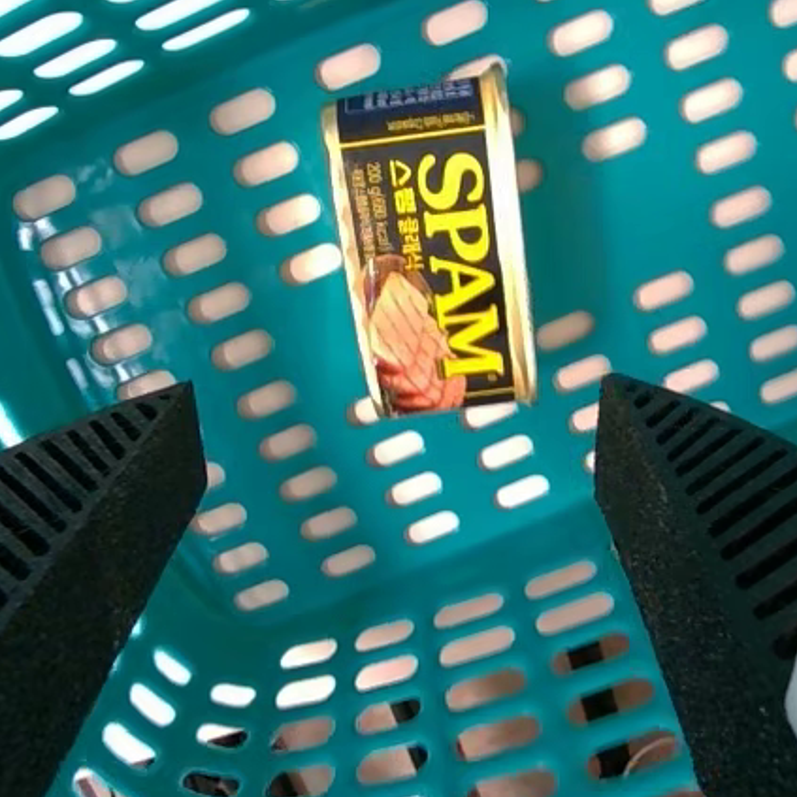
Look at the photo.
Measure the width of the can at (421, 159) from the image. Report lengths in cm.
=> 4.9 centimetres.
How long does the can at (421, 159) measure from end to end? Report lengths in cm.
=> 9.0 centimetres.
